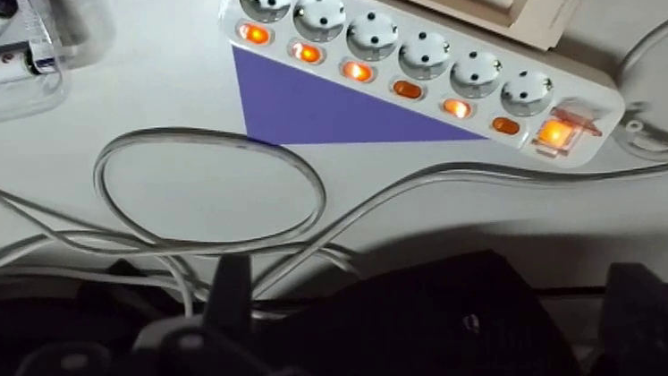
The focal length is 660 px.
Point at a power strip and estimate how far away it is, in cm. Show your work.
Position in the image: (306, 19)
Edge pixels: (401, 107), (436, 15)
Size in the image = sqrt((436 - 401)^2 + (107 - 15)^2) = 98 px
Physical size ≈ 7.6 cm
Distance = focal length * physical size / size in the image = 660 * 7.6 / 98 = 51.2 cm
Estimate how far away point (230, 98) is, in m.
0.577
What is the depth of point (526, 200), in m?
0.601
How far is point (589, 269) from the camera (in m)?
0.640
